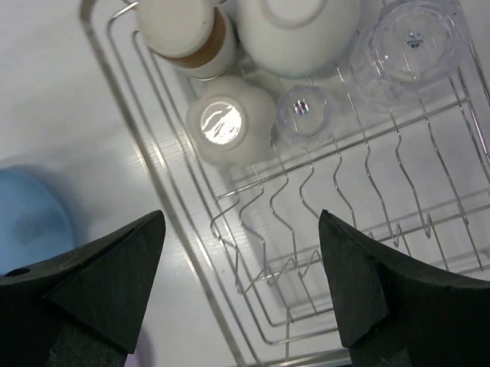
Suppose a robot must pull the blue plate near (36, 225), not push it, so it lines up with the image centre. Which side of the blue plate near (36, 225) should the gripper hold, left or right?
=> Right.
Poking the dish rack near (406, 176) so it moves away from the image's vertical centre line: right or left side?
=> Left.
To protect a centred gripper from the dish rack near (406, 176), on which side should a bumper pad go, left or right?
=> Right.
